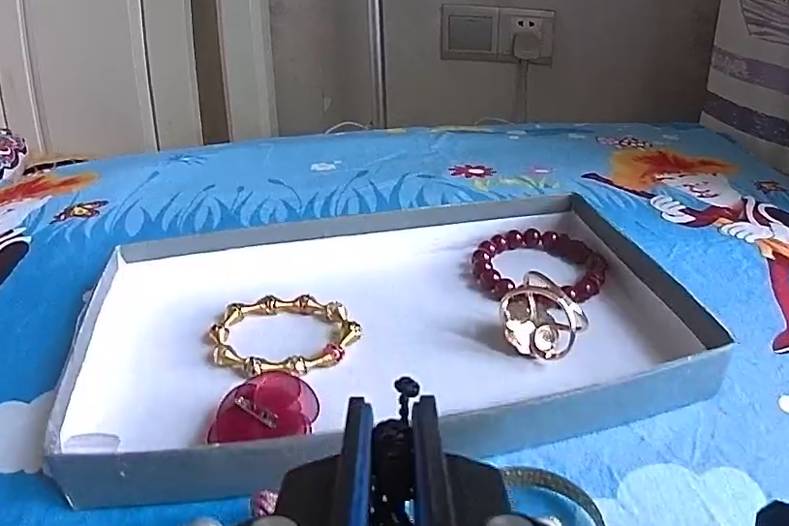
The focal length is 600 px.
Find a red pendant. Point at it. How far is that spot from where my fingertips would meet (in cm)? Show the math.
Where the fingertips would meet: pixel (391, 426), depth: about 13.1 cm
Red pendant: pixel (274, 404), depth: about 22.5 cm
Forward = object depth - fingertip depth = 22.5 - 13.1 = 9.4 cm
Right of the fingertips: about -4.6 cm
Down from the fingertips: about 1.7 cm
Distance = sqrt(forward^2 + right^2 + down^2) = sqrt(9.4^2 + (-4.6)^2 + 1.7^2) = 10.6 cm
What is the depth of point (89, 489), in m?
0.194
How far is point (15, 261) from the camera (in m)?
0.373
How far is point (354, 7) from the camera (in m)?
0.847
